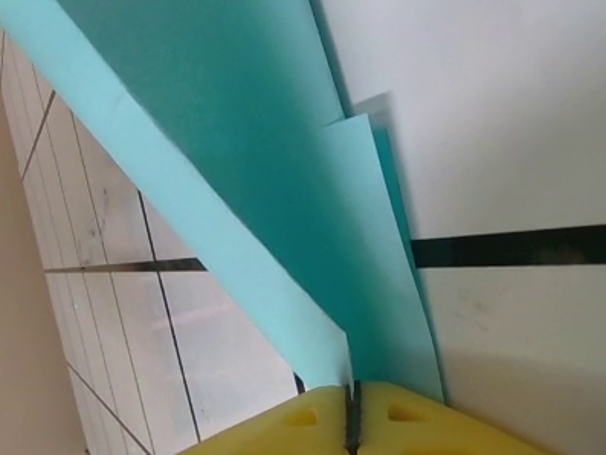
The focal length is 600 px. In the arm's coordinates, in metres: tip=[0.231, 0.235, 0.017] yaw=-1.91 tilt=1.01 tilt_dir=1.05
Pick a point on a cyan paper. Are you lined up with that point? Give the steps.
Cyan paper: at (159, 52)
Going straight down, the gripper lands at: (396, 400)
Gap right in the image ~ -0.029 m
Gap up in the image ~ 0.055 m
Image right, in the arm's axes = (cos(yaw), sin(yaw)) = (cos(-1.91), sin(-1.91)) = (-0.333, -0.943)
Image up, in the arm's axes = (-sin(yaw), cos(yaw)) = (0.943, -0.333)
Move = gap right * image right + gap up * image up = -0.029 * (-0.333, -0.943) + 0.055 * (0.943, -0.333) = (0.062, 0.009) m
Goal = tip + move = (0.231, 0.235) + (0.062, 0.009) = (0.293, 0.244) m
Distance to move = sqrt(0.062**2 + 0.009**2) = 0.063 m
Lined up (within 0.02 m)? 0.063 >= 0.02, so no
